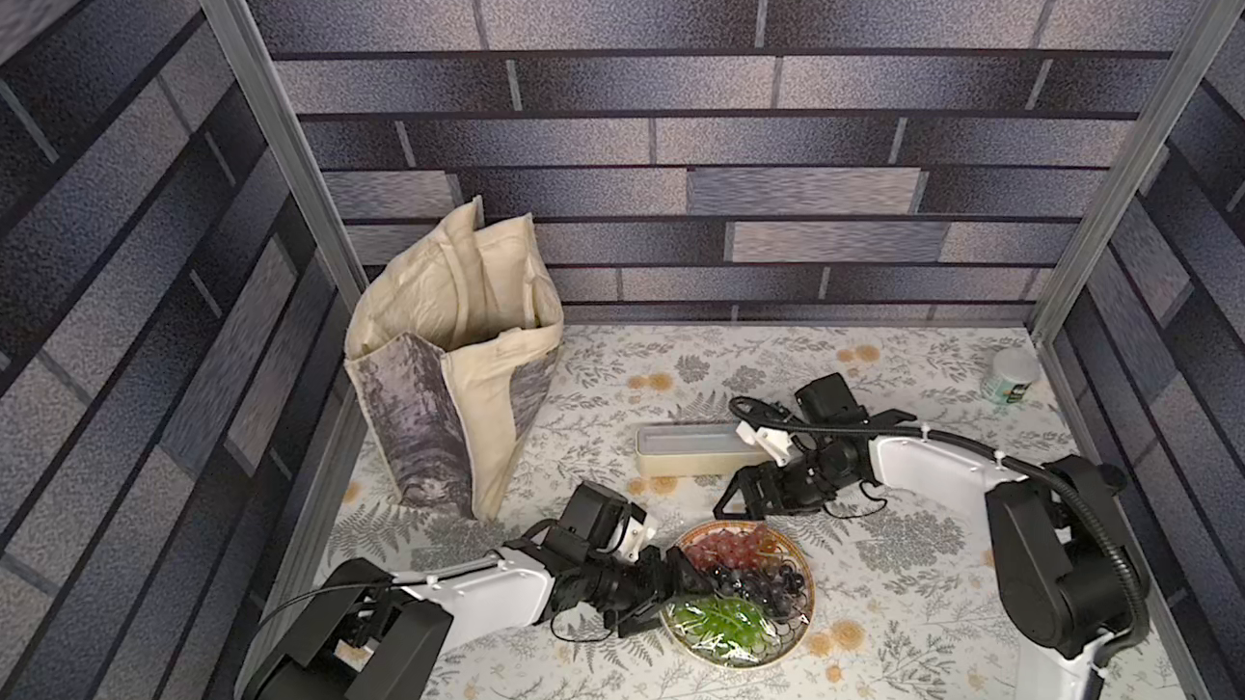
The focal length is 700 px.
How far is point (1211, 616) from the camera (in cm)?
88.5
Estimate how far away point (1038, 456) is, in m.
1.063
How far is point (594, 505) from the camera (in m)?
0.740
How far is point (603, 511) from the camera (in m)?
0.750
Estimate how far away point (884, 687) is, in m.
0.852
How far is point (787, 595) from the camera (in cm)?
88.2
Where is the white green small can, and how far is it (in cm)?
(1014, 370), 108.5 cm
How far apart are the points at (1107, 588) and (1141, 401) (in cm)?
61.8
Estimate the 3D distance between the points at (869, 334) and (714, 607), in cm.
59.1
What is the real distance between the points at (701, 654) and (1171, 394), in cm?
72.3
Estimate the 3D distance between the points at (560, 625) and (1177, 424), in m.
0.861
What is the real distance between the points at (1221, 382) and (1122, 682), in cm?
38.8
